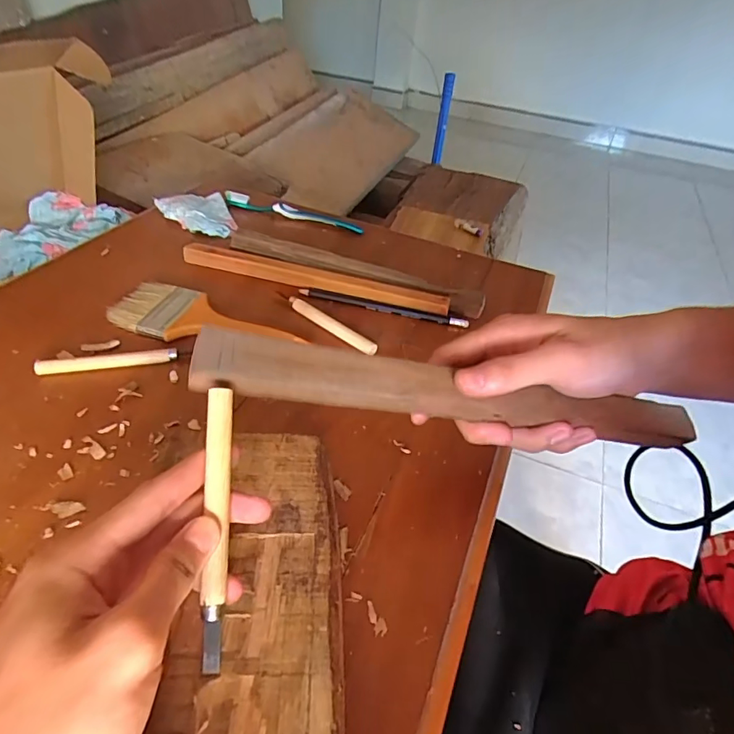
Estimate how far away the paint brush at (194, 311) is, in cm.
43.9
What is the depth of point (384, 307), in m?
0.479
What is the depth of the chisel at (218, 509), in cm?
22.7
